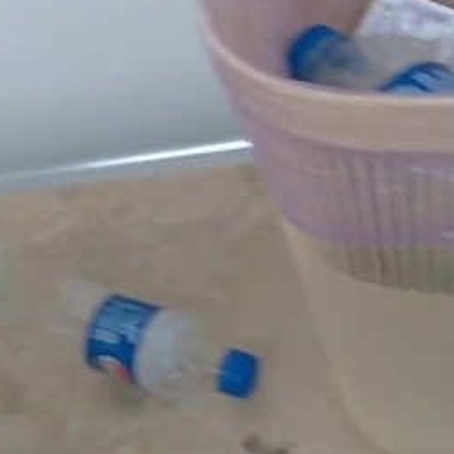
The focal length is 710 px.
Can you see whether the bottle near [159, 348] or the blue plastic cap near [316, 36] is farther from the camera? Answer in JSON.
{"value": "bottle"}

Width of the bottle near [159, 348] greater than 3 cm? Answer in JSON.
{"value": true}

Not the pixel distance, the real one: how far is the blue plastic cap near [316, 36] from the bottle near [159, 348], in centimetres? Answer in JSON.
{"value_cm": 22.5}

